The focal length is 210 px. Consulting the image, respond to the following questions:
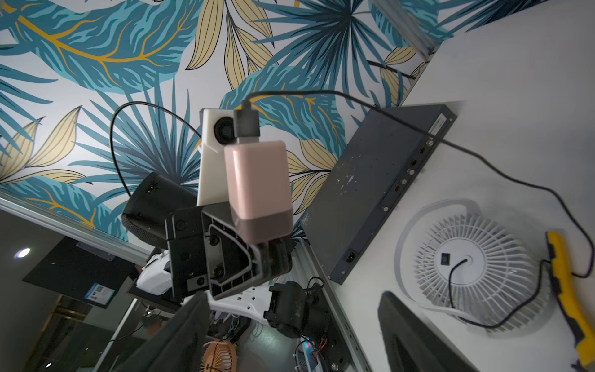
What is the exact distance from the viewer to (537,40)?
379 mm

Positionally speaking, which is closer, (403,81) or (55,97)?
(55,97)

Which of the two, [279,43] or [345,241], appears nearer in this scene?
[345,241]

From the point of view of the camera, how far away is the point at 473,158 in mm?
379

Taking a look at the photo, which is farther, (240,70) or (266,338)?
(266,338)

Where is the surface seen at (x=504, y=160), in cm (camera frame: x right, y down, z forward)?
(34.0, -3.4, 33.5)

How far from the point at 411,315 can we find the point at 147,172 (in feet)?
2.38

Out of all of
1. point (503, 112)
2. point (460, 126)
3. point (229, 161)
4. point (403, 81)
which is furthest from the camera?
point (403, 81)

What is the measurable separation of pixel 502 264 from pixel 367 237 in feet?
0.86

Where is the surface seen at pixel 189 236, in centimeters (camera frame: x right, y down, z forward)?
(-8.2, 4.0, 16.6)

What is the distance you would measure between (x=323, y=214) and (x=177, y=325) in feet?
1.93

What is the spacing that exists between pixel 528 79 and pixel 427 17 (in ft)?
1.20

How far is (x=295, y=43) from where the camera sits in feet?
2.01

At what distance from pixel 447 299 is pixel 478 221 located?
10.1 cm

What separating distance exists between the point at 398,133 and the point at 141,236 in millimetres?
544

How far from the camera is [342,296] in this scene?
1.597 feet

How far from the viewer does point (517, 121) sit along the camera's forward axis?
1.129 feet

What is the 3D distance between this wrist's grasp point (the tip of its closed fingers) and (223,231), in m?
0.07

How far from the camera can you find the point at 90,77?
53.0 centimetres

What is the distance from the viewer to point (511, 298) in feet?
0.70

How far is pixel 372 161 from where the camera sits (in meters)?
0.56

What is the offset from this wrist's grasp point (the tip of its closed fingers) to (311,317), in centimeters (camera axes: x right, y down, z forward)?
(4.0, 21.9, 35.3)

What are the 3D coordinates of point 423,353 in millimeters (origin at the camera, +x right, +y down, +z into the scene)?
(42, 51, 67)

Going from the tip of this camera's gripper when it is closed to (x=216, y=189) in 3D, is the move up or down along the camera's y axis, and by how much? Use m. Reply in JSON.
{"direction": "up", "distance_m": 0.046}

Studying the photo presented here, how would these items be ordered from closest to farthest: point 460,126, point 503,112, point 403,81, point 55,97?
point 503,112
point 460,126
point 55,97
point 403,81

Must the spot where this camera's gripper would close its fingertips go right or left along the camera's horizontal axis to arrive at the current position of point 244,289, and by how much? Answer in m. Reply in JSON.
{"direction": "left", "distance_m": 0.032}

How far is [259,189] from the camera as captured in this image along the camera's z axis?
0.09 meters
